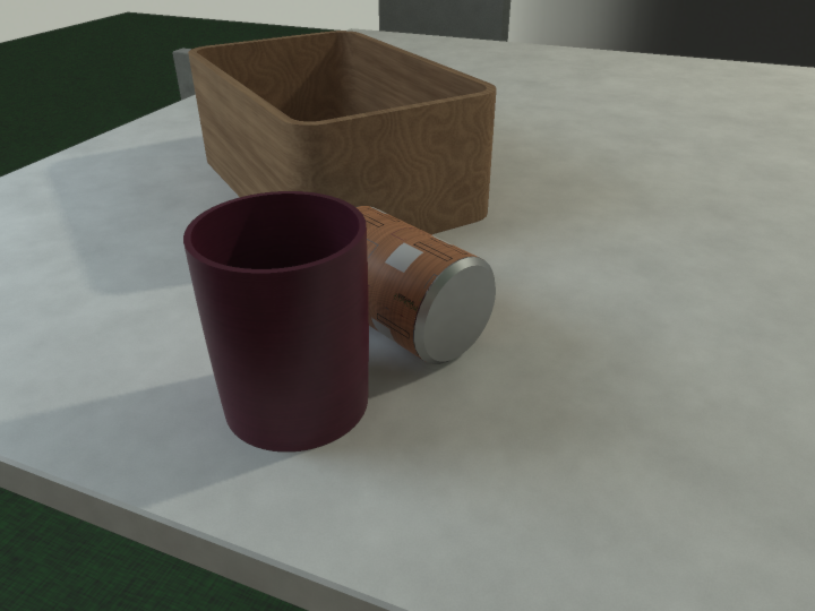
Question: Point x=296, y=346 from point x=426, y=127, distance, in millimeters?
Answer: Around 270 mm.

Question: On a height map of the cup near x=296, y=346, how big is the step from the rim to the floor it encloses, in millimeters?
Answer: Around 112 mm.

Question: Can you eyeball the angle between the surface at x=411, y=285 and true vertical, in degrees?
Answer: Around 43°.

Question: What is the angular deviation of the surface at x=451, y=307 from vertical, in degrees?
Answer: Around 0°.

